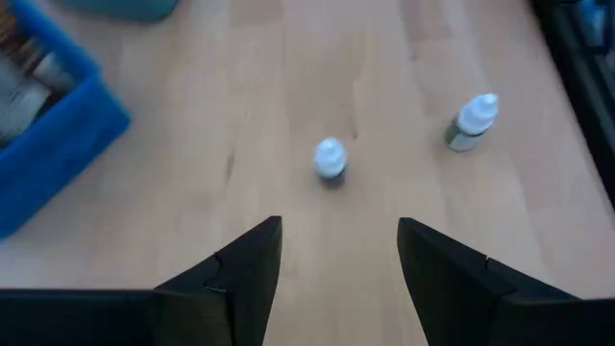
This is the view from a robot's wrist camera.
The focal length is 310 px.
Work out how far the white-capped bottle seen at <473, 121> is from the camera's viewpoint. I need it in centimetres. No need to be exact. 17
